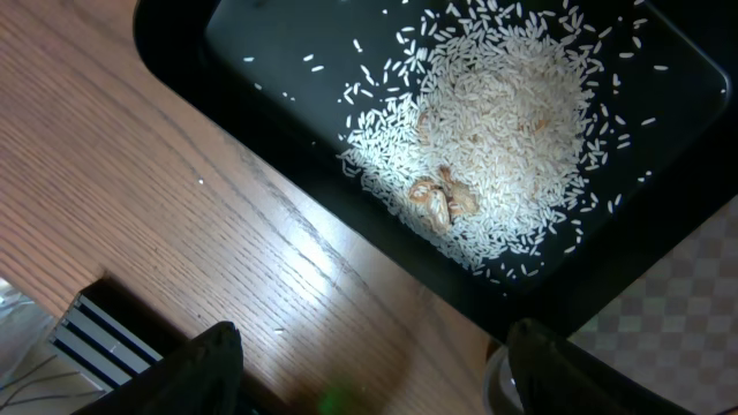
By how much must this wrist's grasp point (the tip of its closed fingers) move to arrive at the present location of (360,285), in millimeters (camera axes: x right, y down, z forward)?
(-7, 18, 155)

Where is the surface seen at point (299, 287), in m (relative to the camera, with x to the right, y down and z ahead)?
(-0.050, 0.054, 0.256)

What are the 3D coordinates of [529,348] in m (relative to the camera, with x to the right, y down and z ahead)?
(0.036, 0.032, 0.086)

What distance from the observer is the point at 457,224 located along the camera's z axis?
22.5 centimetres

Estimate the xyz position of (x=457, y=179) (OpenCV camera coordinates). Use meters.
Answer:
(0.049, -0.017, 0.216)

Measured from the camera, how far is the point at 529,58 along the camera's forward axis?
0.20m

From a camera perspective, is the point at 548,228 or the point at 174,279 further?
the point at 174,279

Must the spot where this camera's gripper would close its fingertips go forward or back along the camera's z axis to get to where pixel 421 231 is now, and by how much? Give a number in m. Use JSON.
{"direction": "forward", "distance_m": 0.134}

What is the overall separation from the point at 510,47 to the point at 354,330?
20.0cm

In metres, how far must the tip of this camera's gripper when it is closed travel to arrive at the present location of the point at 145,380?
0.05

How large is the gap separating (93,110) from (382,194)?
7.51 inches

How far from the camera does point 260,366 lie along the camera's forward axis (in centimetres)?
27.9

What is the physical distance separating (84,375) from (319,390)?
0.18 meters

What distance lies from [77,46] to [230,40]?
9.9cm

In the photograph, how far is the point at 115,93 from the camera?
0.23 m

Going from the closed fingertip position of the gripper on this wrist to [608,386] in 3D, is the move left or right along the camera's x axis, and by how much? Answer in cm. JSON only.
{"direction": "right", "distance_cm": 4.0}

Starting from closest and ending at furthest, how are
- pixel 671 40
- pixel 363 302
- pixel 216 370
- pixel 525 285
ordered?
pixel 216 370, pixel 671 40, pixel 525 285, pixel 363 302

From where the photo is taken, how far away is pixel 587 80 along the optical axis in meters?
0.20

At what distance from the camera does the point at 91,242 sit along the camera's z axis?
0.26 metres

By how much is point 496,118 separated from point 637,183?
88 millimetres

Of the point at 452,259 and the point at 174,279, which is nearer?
the point at 452,259

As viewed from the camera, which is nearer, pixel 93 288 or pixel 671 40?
pixel 671 40

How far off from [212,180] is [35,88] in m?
0.13

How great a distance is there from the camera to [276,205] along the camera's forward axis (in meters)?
0.24

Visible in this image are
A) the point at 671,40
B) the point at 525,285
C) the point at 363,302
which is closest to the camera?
the point at 671,40

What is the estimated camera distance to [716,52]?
7.30 inches

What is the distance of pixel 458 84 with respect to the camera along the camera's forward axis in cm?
20.3
